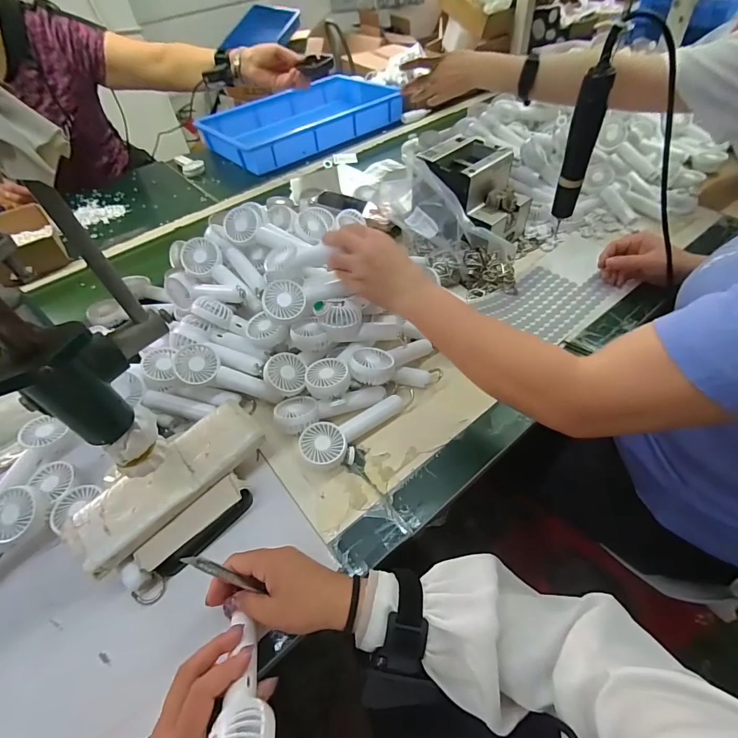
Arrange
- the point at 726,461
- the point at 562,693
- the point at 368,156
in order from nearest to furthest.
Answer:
the point at 562,693, the point at 726,461, the point at 368,156

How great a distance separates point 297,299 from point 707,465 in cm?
53.2

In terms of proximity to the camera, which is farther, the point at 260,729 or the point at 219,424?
the point at 219,424

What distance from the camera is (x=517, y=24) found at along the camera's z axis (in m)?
1.247

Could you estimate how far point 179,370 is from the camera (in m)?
0.515

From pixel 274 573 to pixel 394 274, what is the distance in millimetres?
336

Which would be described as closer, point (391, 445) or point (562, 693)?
point (562, 693)

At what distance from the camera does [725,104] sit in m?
0.643

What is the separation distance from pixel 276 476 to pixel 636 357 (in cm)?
39.9

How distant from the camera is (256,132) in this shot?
130.0 cm

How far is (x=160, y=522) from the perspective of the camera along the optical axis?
0.417 meters

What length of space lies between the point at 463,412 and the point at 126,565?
0.420 meters

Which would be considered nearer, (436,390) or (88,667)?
(88,667)

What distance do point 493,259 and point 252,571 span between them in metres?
0.603

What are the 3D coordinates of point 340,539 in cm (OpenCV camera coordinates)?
(-3.2, 18.8, 43.4)

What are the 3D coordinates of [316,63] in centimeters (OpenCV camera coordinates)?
(-11.6, -67.6, 86.7)

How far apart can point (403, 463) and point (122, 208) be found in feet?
3.312

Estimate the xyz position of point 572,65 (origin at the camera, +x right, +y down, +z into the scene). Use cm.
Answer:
(33.5, -50.1, 64.7)

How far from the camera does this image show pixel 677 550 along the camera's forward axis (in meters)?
0.523

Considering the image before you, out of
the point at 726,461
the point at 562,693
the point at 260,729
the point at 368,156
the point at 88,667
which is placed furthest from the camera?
the point at 368,156

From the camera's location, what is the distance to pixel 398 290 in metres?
0.461

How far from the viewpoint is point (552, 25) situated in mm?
1453

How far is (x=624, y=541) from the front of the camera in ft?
1.925
